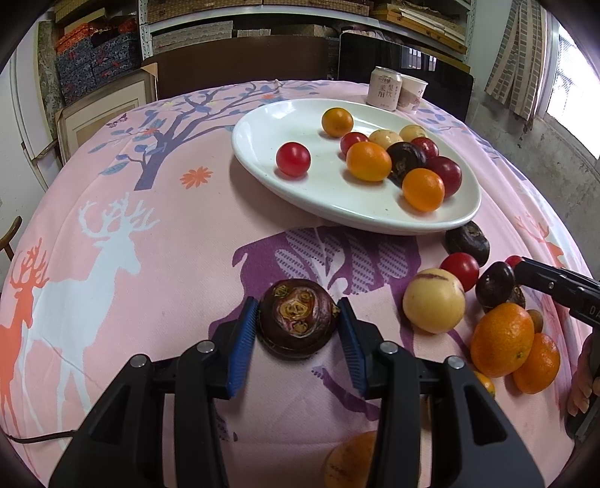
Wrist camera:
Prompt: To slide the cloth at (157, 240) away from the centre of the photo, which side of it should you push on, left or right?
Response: right

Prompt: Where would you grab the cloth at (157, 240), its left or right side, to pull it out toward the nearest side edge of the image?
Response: left

